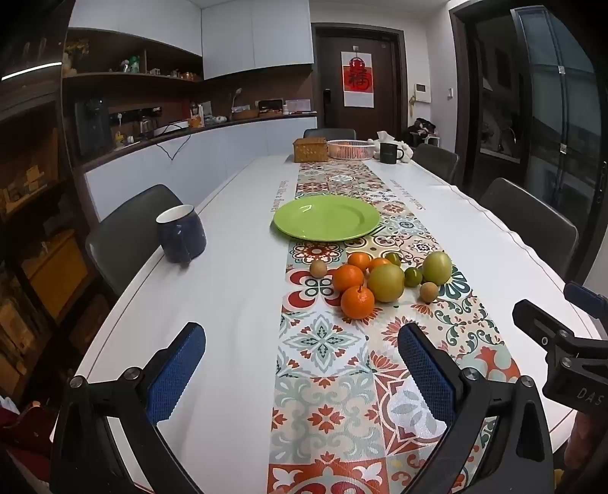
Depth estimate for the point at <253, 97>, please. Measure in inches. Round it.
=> About 75 inches.
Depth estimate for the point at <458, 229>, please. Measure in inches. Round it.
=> About 18 inches.
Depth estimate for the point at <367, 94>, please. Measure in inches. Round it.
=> About 79 inches.
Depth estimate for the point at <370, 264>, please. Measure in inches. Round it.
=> About 13 inches.
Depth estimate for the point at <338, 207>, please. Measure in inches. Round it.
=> About 21 inches.
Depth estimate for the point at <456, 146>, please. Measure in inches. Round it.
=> About 62 inches.
